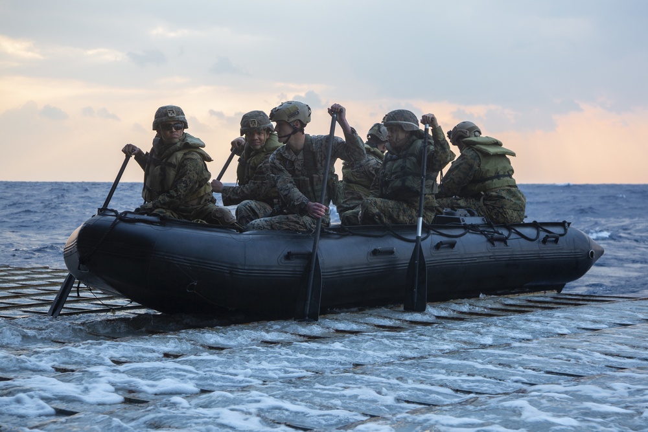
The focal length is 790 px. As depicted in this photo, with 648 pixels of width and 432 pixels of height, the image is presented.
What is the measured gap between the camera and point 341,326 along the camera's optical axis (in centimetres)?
639

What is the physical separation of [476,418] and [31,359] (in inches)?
106

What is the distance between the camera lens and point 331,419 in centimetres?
364

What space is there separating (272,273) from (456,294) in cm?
242

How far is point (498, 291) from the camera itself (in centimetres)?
878

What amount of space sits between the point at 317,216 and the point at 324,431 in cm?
320

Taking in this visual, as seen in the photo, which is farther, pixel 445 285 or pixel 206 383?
pixel 445 285

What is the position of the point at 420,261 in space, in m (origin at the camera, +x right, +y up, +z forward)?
(0.89, -0.42, 7.26)

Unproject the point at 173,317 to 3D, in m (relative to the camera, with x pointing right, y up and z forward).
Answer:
(-1.33, -0.89, 6.95)

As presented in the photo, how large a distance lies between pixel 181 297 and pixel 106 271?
2.14 feet

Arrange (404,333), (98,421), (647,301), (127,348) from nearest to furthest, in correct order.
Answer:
(98,421)
(127,348)
(404,333)
(647,301)

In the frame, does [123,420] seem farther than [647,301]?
No

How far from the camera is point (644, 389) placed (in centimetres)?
431

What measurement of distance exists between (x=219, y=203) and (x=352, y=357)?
40.6m

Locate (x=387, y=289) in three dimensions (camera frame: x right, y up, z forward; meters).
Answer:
(0.60, -0.69, 7.33)

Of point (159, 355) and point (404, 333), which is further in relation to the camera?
point (404, 333)

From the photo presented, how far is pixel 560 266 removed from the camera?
30.1ft

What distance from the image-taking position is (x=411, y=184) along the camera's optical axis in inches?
307

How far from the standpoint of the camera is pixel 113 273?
6402mm

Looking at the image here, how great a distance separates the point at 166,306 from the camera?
6.64 metres

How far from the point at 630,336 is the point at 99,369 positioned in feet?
13.7

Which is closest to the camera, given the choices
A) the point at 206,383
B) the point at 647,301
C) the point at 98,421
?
the point at 98,421

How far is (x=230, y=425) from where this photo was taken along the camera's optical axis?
351 centimetres
